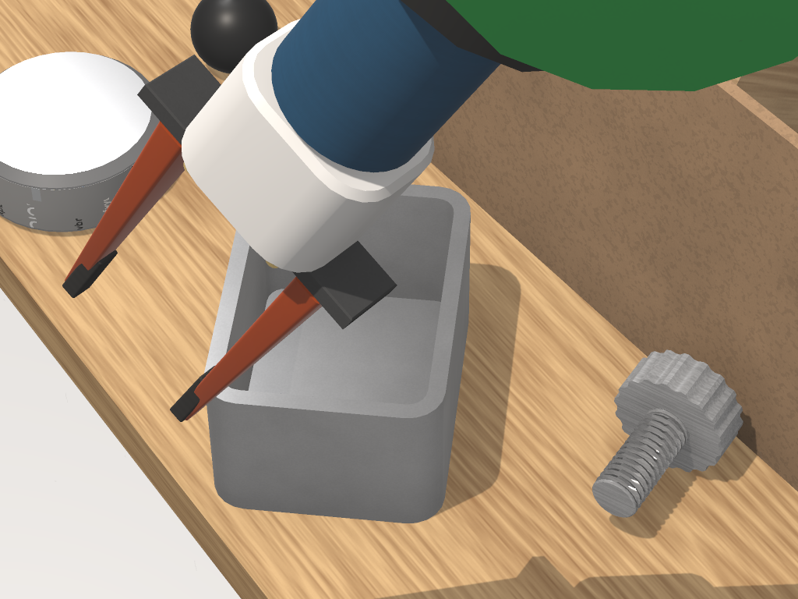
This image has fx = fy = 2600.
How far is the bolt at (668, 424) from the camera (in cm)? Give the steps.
True size ≈ 6.9 cm
Endpoints: (605, 509), (710, 369)
Size in pixels = √((710 - 605)² + (509 - 369)²) = 175 px
Depth = focal length · true size / size in pixels = 2600 · 6.9 / 175 = 102.5 cm
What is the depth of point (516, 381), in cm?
106.8
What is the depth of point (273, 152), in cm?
68.1
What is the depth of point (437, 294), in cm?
109.1
